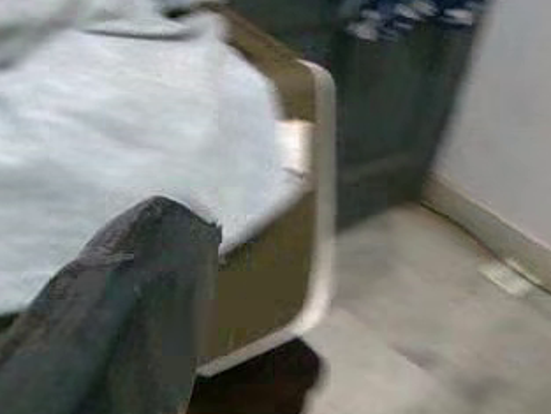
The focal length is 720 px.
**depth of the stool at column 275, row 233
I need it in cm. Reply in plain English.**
The camera sees the stool at column 275, row 233 at a depth of 47.9 centimeters.

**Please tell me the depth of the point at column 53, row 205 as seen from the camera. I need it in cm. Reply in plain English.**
The camera is separated from the point at column 53, row 205 by 36.6 centimeters.

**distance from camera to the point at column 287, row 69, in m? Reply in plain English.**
Relative to the camera, the point at column 287, row 69 sits at a depth of 0.487 meters.

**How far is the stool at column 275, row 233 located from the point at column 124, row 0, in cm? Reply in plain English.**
Measured point to point, the stool at column 275, row 233 and the point at column 124, row 0 are 16.9 centimeters apart.

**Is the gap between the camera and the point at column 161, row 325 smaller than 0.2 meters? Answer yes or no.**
yes

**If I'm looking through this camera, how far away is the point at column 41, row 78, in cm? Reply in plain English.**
In camera coordinates, the point at column 41, row 78 has a depth of 36.7 centimeters.

